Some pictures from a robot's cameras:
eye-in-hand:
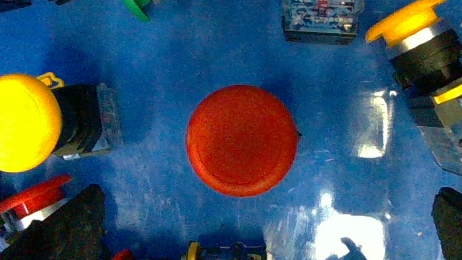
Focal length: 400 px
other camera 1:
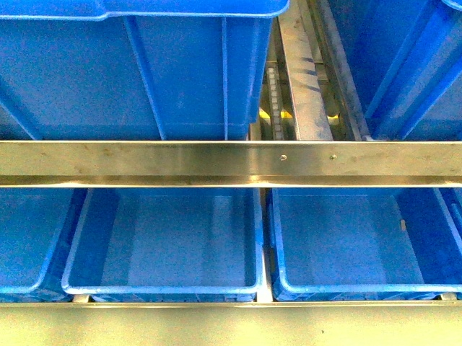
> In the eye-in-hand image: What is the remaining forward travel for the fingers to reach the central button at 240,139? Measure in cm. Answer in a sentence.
Projected onto the approach axis, the distance from the fingertips to the central button at 240,139 comes to 3.5 centimetres.
